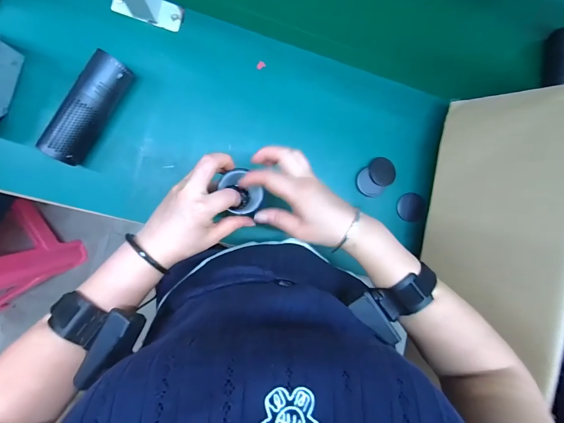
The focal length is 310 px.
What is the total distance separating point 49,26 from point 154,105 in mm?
186

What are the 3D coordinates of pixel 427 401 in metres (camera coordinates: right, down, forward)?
(0.085, 0.111, 0.181)

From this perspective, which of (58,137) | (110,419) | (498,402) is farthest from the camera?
(58,137)

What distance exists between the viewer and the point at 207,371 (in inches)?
6.82

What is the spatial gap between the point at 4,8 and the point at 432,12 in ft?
2.25

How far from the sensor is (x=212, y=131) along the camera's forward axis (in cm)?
51.3

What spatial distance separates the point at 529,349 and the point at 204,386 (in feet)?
1.45

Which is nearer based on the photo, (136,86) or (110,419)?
(110,419)

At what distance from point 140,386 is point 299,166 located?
0.24 metres

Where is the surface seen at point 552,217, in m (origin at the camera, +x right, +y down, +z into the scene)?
(0.348, 0.008, 0.399)

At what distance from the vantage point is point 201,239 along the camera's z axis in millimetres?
330

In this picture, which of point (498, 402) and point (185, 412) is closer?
point (185, 412)

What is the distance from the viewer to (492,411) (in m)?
0.28

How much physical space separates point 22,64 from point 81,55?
3.16 inches

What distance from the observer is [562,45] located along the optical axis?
22.83 inches

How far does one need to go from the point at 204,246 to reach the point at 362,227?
0.17 metres

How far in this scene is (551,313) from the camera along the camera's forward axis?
0.38 metres

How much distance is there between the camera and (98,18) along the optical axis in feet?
1.55

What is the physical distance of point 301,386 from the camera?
0.18 meters

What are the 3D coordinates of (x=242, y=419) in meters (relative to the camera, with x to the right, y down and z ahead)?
(-0.020, 0.107, 0.160)

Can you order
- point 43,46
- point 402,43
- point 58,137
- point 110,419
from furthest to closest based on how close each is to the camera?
point 402,43 > point 43,46 > point 58,137 > point 110,419

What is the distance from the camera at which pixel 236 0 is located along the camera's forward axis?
19.30 inches

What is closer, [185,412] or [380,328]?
[185,412]
